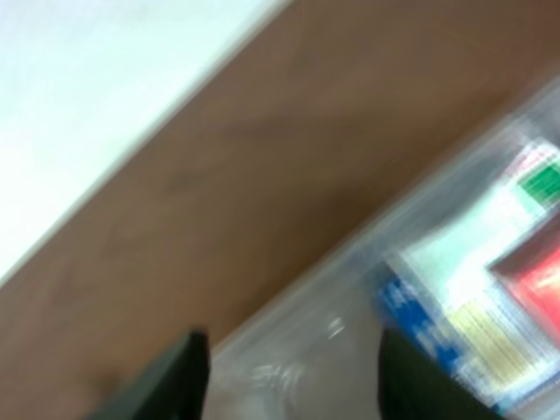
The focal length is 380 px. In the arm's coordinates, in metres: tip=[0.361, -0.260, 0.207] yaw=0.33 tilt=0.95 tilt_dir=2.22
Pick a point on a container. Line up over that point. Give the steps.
Container: at (295, 362)
Where the gripper would land: (400, 369)
Offset right in the image: about -0.083 m
Offset up in the image: about 0.006 m
Image right, in the arm's axes = (cos(yaw), sin(yaw)) = (cos(0.33), sin(0.33)) = (0.946, 0.324)
Image up, in the arm's axes = (-sin(yaw), cos(yaw)) = (-0.324, 0.946)
Move = offset right * image right + offset up * image up = -0.083 * (0.946, 0.324) + 0.006 * (-0.324, 0.946) = (-0.080, -0.021) m
Goal = tip + move = (0.361, -0.260) + (-0.080, -0.021) = (0.281, -0.281) m
Length of the move = sqrt((-0.080)^2 + (-0.021)^2) = 0.083 m
Lined up to begin with (within 0.02 m)? 0.083 >= 0.02, so no
